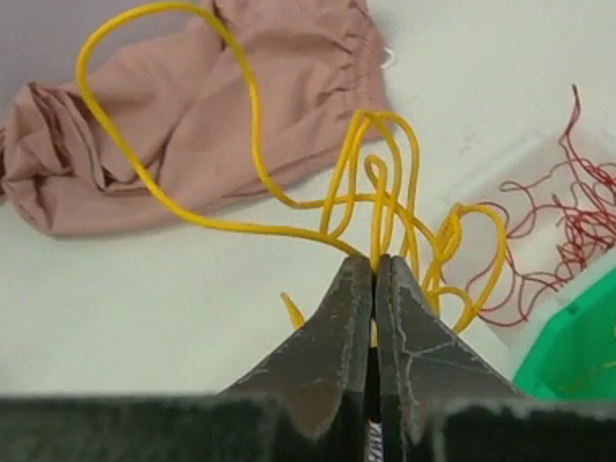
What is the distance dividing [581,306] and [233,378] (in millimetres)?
265

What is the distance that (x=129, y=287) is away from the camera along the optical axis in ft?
2.070

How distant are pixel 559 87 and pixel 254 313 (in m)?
0.349

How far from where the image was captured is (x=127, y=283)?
2.084ft

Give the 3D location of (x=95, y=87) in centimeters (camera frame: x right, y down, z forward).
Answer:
(-21.8, -15.0, 74.5)

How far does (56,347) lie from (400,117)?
358 millimetres

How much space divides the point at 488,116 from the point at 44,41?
457 millimetres

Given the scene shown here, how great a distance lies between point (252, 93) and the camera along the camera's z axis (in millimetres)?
661

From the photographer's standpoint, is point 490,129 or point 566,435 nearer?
point 566,435

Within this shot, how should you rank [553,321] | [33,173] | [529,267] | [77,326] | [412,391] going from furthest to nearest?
[33,173] > [77,326] > [529,267] > [553,321] > [412,391]

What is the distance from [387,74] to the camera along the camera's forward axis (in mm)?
712

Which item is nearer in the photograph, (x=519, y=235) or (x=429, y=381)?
(x=429, y=381)

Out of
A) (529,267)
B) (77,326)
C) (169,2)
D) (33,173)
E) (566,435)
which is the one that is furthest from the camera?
(169,2)

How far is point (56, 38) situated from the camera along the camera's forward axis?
744mm

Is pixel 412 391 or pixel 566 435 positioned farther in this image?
pixel 412 391

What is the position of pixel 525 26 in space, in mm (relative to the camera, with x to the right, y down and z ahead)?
(227, -212, 700)

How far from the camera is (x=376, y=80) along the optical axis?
687 millimetres

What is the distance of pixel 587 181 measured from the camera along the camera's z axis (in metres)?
0.509

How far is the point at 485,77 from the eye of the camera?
2.200ft

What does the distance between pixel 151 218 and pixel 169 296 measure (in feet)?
0.275

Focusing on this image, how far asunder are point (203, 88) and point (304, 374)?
61.7 centimetres

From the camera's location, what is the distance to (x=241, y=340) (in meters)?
0.564

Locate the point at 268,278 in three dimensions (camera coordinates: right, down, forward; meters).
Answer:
(-0.030, 0.039, 0.594)
